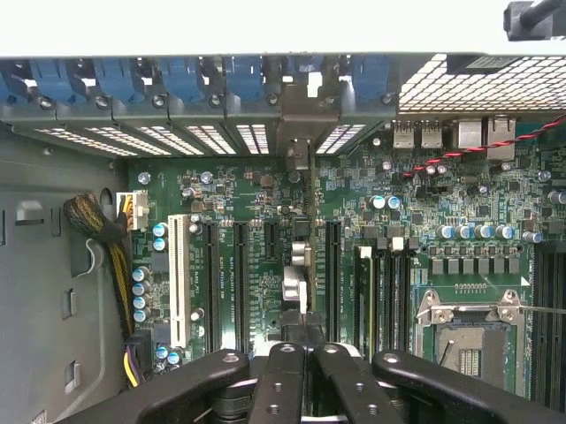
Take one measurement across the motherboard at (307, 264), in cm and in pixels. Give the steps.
Actual span ~ 27.7 cm
Endpoints: (133, 264), (539, 264)
Apparent span = 539 - 133 = 406 px
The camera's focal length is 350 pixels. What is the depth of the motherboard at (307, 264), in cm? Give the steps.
Distance from the camera = focal length * actual span / apparent span = 350 * 27.7 / 406 = 23.9 cm
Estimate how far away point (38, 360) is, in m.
0.154
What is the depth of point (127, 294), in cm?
22.7
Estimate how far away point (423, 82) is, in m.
0.149
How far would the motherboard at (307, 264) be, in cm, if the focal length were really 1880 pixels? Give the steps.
Distance from the camera = focal length * actual span / apparent span = 1880 * 27.7 / 406 = 128.3 cm
